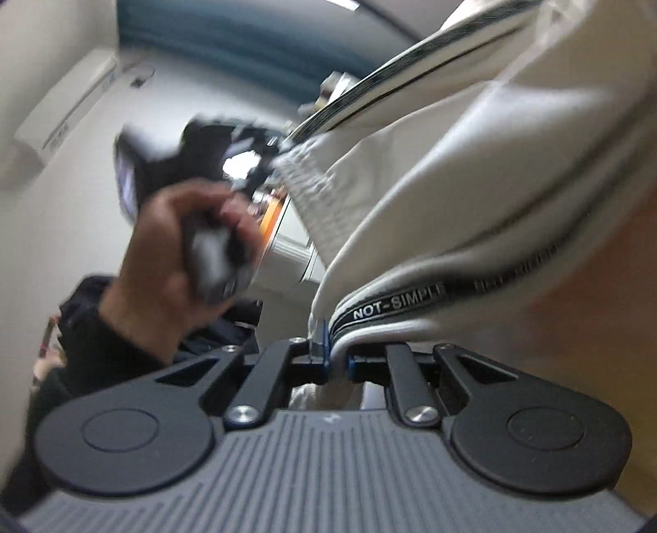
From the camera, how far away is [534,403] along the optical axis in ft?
0.17

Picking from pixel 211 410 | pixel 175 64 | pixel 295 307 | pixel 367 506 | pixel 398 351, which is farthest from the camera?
pixel 175 64

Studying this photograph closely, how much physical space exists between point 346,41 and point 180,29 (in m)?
1.24

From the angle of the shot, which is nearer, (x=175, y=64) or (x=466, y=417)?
(x=466, y=417)

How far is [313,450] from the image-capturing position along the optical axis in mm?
47

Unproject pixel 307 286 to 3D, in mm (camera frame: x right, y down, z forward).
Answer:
(-91, 98, 1064)

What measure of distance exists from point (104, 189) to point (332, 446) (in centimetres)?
216.5

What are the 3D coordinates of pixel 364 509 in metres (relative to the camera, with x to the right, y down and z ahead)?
(0.005, 0.038, 0.034)

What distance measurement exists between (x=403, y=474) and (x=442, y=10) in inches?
71.59

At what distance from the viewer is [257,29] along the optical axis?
151.2 cm

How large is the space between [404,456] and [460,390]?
0.093 feet

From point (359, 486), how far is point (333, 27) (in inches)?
79.02

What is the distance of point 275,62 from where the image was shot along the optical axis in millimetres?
1709

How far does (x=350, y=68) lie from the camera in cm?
166.3

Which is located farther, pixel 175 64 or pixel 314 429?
pixel 175 64

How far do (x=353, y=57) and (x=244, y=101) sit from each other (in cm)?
83.7

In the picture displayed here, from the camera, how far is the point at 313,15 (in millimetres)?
1394

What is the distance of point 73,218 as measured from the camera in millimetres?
1431

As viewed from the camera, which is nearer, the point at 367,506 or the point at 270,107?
the point at 367,506

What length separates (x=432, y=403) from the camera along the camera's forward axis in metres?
0.06

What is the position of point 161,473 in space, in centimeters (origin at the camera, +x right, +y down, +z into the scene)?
(-2.9, 3.7, 3.6)

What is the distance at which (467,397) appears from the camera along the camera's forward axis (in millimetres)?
62

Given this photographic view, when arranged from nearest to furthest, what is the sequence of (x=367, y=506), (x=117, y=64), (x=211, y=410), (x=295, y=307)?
(x=367, y=506), (x=211, y=410), (x=295, y=307), (x=117, y=64)
